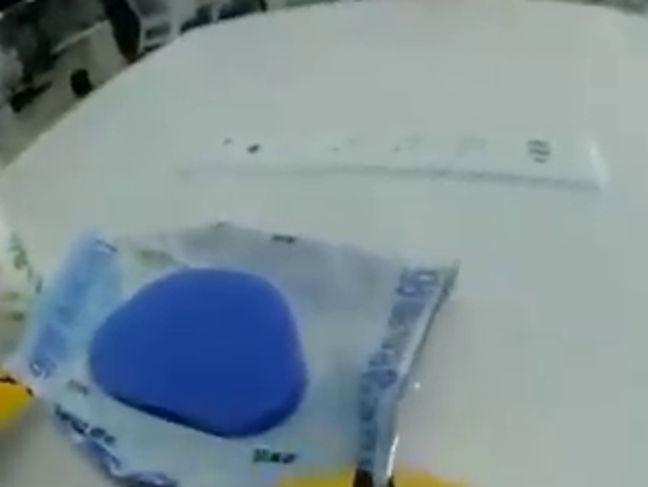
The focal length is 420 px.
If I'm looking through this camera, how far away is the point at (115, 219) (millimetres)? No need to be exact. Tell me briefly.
Somewhere near 290 mm.
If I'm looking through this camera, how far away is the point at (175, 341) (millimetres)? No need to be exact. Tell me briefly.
Somewhere near 171 mm.
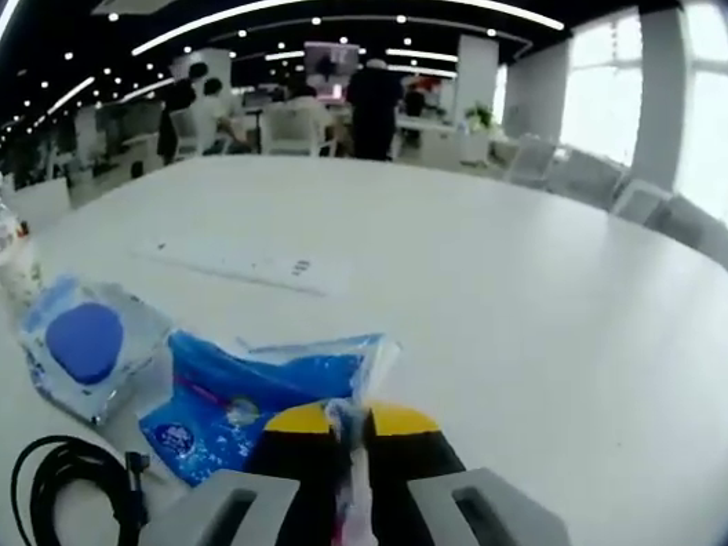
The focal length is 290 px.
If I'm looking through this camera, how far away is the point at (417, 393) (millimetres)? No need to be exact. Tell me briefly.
Somewhere near 172 mm.
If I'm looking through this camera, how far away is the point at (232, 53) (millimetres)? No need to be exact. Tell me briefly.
Somewhere near 3799 mm.
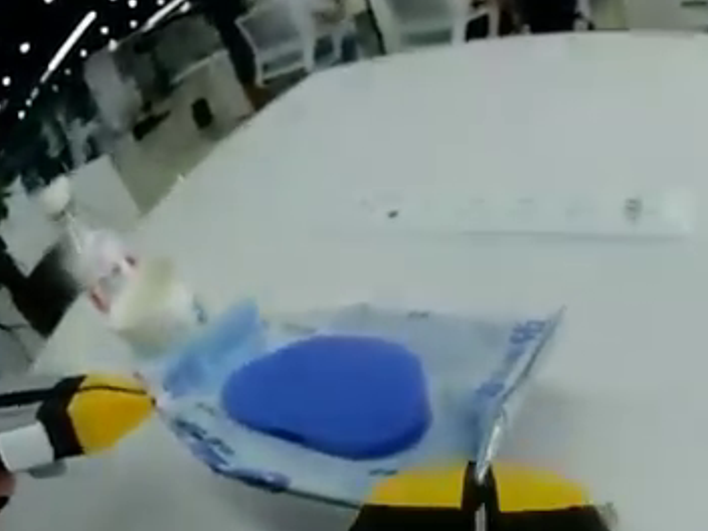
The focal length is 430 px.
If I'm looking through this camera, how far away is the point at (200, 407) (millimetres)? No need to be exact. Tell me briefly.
Somewhere near 199 mm.
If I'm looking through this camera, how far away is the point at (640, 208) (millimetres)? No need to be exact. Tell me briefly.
Somewhere near 257 mm.
